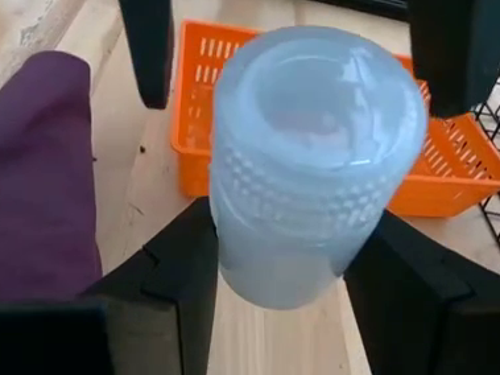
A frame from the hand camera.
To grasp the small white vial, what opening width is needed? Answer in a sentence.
Width-wise, the small white vial comes in at 3.0 cm.
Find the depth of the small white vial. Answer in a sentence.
The small white vial is at a depth of 5.9 cm.
